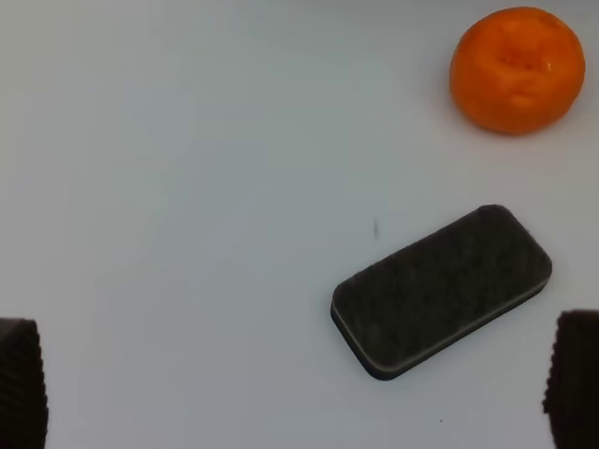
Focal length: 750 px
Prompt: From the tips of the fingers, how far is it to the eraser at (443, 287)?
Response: 27.0 cm

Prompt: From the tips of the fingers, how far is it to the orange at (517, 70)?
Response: 33.3 cm

